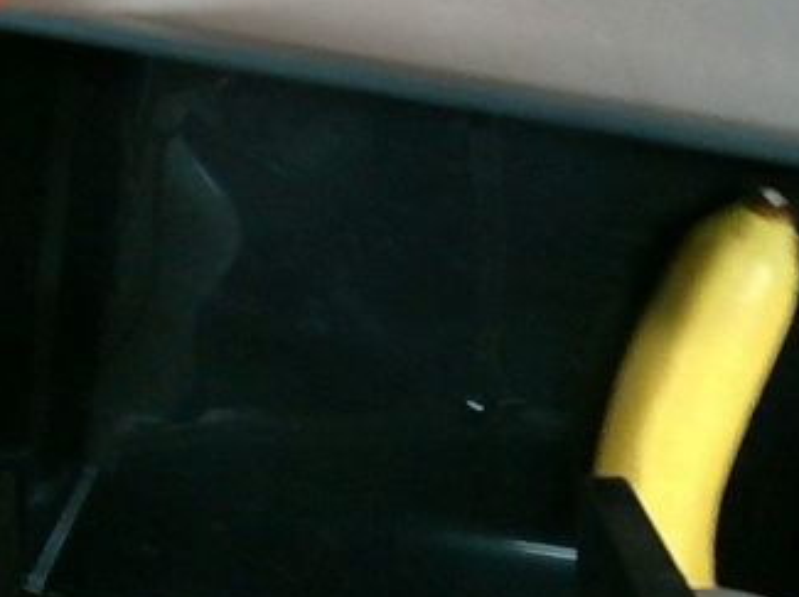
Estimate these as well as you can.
- the banana left/right of gripper: right
- fingertip plane to the banana: 123 mm
